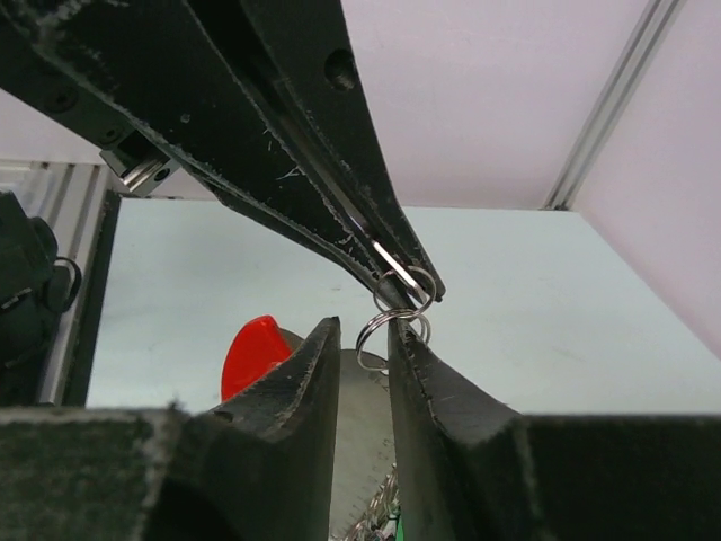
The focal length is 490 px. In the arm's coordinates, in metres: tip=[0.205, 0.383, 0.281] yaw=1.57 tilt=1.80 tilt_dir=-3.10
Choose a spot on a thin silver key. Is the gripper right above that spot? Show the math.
Thin silver key: pixel (393, 262)
Going straight down, the gripper lands at: (363, 328)
Offset right in the image: about 0.003 m
Offset up in the image: about 0.000 m
Image right, in the arm's axes = (cos(yaw), sin(yaw)) = (cos(1.57), sin(1.57)) = (0.001, 1.000)
Image up, in the arm's axes = (-sin(yaw), cos(yaw)) = (-1.000, 0.001)
Move = offset right * image right + offset up * image up = 0.003 * (0.001, 1.000) + 0.000 * (-1.000, 0.001) = (0.000, 0.003) m
New position = tip + move = (0.205, 0.383) + (0.000, 0.003) = (0.205, 0.386) m
Distance to move = sqrt(0.000^2 + 0.003^2) = 0.003 m
Lined up (within 0.02 m)? 0.003 < 0.02, so yes
